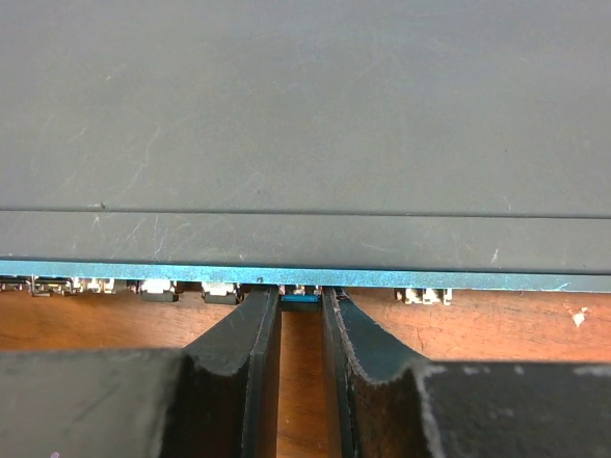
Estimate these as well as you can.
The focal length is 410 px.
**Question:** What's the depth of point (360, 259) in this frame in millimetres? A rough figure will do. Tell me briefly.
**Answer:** Roughly 115 millimetres from the viewpoint.

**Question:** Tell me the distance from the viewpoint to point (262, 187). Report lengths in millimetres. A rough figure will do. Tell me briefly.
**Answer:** Maybe 119 millimetres.

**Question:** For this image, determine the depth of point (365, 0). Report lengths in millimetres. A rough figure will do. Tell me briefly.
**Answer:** It's about 124 millimetres away.

